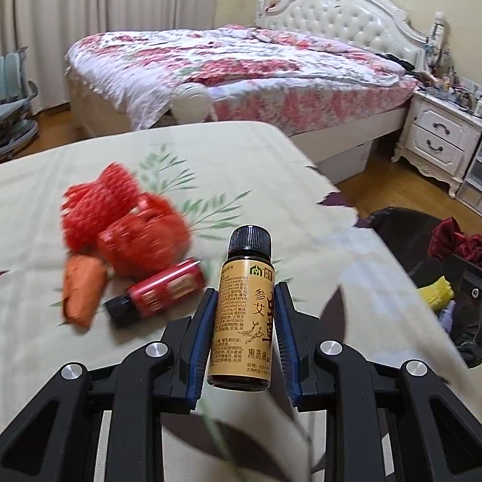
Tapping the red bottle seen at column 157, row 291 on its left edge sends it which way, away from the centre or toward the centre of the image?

toward the centre

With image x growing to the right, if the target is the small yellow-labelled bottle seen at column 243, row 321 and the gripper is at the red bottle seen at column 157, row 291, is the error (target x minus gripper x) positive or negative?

positive

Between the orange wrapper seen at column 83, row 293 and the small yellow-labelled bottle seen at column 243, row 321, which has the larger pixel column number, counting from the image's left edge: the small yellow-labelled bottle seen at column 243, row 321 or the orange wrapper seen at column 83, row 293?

the small yellow-labelled bottle

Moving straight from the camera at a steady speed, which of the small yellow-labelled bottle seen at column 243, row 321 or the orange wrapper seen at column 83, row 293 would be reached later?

the orange wrapper

